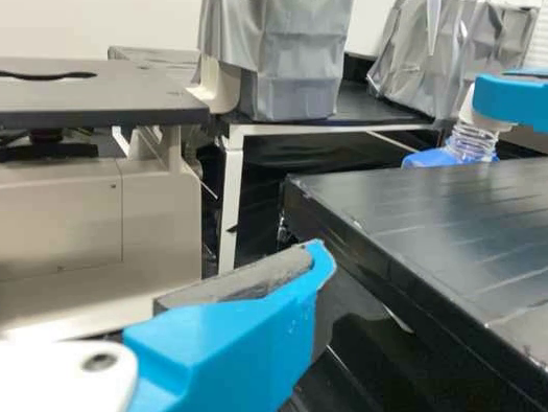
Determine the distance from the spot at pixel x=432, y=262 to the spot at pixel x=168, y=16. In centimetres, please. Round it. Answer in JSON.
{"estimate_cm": 81}
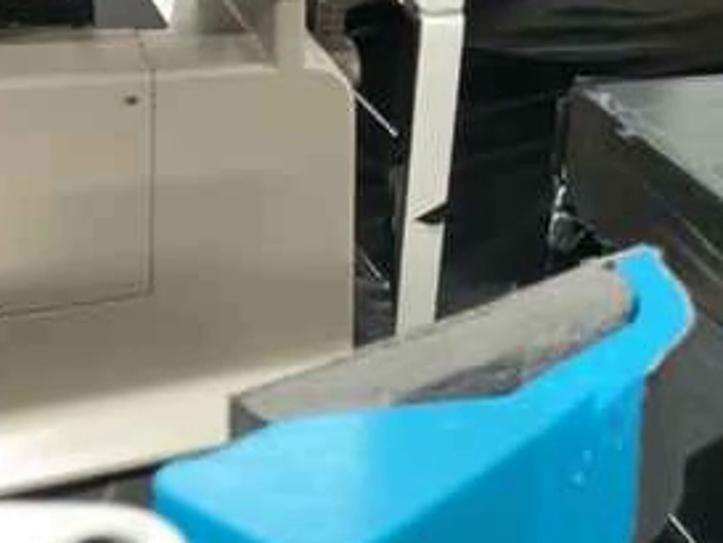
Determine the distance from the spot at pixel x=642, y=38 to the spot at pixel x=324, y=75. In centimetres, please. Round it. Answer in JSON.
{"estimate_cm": 49}
